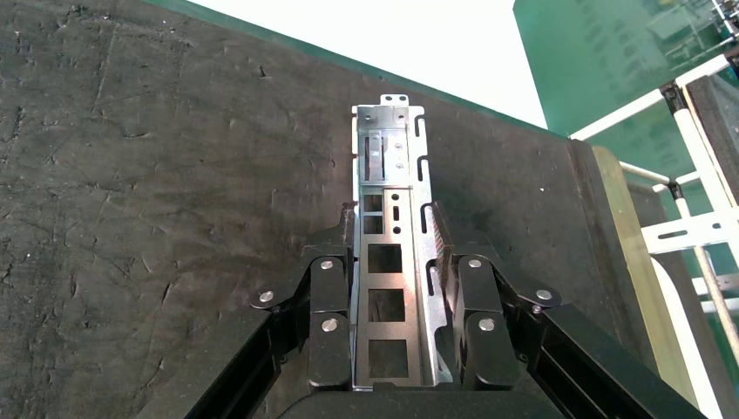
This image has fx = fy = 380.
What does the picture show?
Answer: A black two-fingered gripper is positioned around a long metal bracket with slots and square holes, on a dark, scuffed surface.
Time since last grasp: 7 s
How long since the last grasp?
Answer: 7 s
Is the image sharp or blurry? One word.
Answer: Sharp
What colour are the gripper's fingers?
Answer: Black
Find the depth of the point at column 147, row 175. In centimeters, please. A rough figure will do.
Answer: Roughly 14 cm
